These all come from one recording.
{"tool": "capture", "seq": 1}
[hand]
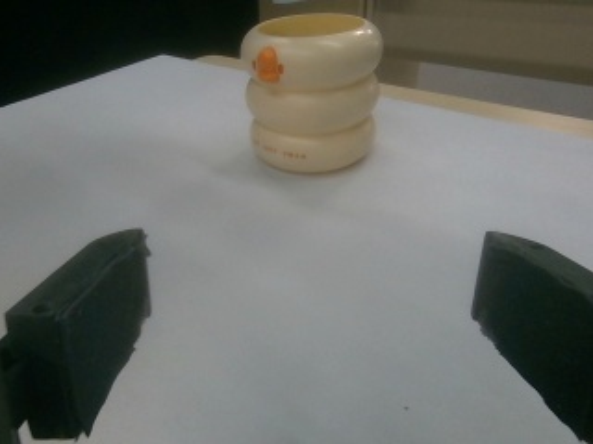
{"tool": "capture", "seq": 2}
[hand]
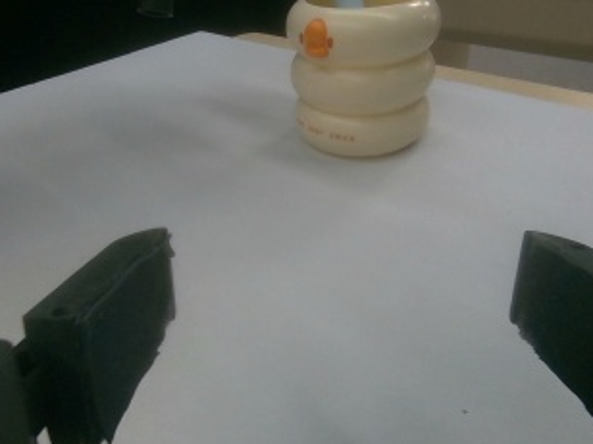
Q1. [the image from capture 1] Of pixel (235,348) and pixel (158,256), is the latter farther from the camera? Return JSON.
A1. {"answer": true}

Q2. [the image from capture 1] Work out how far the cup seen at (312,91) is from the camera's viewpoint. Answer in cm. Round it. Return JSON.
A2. {"answer_cm": 27}

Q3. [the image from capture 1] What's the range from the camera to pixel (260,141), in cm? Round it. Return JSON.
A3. {"answer_cm": 31}

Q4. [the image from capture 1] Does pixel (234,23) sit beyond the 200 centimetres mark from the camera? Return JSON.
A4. {"answer": false}

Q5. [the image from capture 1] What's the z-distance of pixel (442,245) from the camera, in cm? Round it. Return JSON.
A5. {"answer_cm": 25}

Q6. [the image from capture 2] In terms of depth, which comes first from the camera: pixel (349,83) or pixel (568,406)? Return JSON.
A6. {"answer": "pixel (568,406)"}

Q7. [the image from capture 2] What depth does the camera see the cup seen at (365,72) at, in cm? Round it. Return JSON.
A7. {"answer_cm": 26}

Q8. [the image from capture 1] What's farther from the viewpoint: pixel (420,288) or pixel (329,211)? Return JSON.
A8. {"answer": "pixel (329,211)"}

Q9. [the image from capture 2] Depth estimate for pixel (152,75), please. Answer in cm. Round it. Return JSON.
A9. {"answer_cm": 47}

